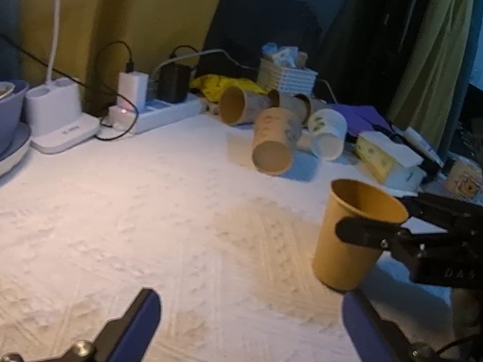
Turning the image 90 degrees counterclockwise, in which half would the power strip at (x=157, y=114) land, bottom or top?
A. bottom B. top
A. bottom

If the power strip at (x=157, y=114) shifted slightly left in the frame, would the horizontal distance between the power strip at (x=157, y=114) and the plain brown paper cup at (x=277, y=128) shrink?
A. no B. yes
A. no

